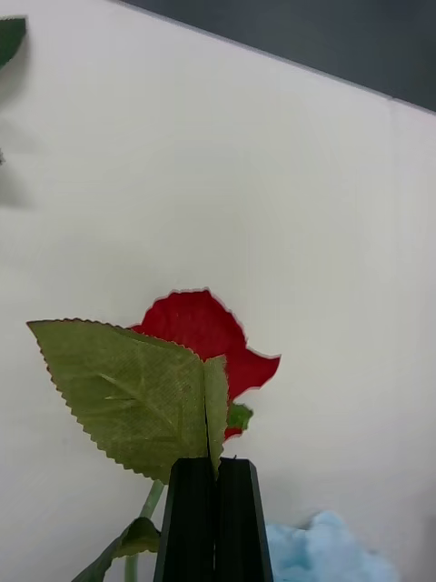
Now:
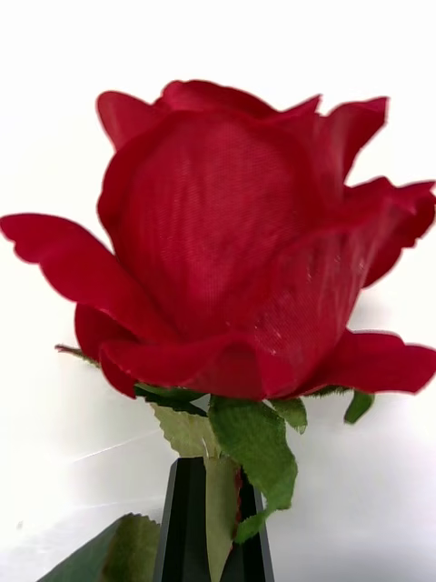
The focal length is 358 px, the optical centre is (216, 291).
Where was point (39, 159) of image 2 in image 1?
[91, 260]
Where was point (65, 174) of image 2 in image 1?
[104, 270]
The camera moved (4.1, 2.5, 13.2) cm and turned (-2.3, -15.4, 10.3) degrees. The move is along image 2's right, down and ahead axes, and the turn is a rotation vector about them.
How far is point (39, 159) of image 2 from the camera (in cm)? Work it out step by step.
Match in image 1: (91, 260)
Lens distortion: small
With the camera's turn undone = (91, 260) rotated by (2.3, 15.4, -10.3) degrees = (187, 261)
Disparity in x = 187 − 39 = 148 px
Pixels from centre = 187 − 216 = -29 px
Depth = (focal length × move right − pixels from centre × move ahead) / disparity = (358 × 4.1 − (-29) × 13.2) / 148 = (1467.8 − (-382.8)) / 148 = 1850.6 / 148 = 12.5 cm
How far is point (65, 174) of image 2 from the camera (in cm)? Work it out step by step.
Match in image 1: (104, 270)
Lens distortion: small
With the camera's turn undone = (104, 270) rotated by (2.3, 15.4, -10.3) degrees = (200, 268)
Disparity in x = 200 − 65 = 135 px
Pixels from centre = 200 − 216 = -16 px
Depth = (focal length × move right − pixels from centre × move ahead) / disparity = (358 × 4.1 − (-16) × 13.2) / 135 = (1467.8 − (-211.2)) / 135 = 1679 / 135 = 12.4 cm
